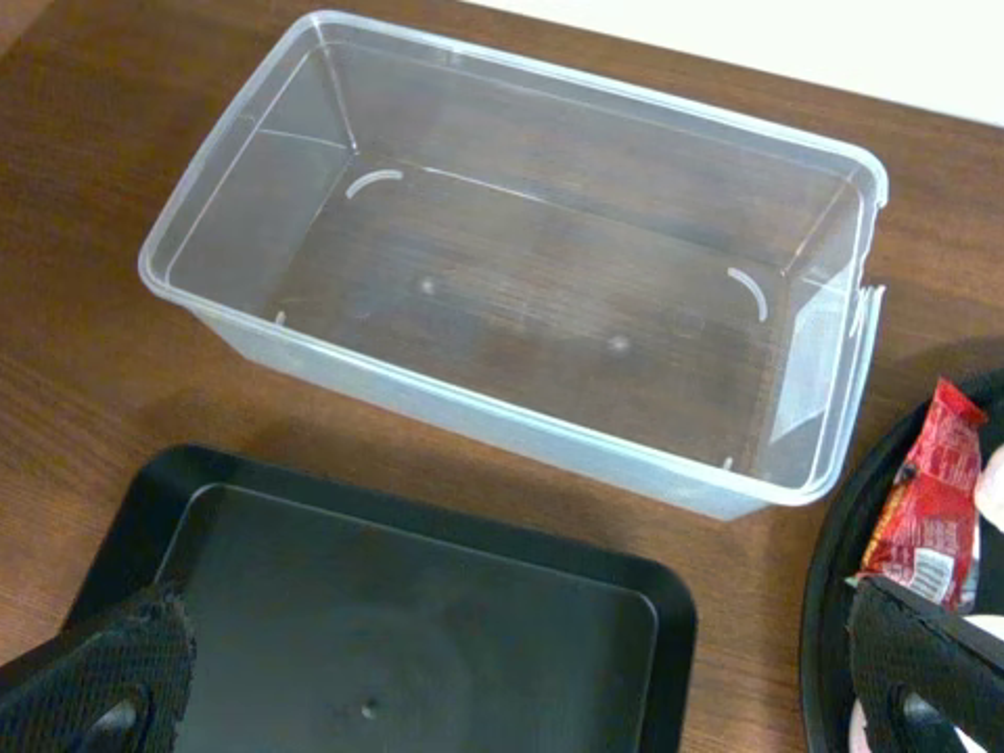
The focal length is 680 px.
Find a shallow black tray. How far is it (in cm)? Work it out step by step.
Pixel: (413, 626)
Edges: (89, 574), (681, 723)
Apparent size = sqrt((681 - 89)^2 + (723 - 574)^2) = 610 px
Physical size: about 27.5 cm
Depth = focal length * physical size / apparent size = 680 * 27.5 / 610 = 30.7 cm
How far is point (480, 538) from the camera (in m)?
0.341
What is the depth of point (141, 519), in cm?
32.6
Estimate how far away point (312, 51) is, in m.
0.368
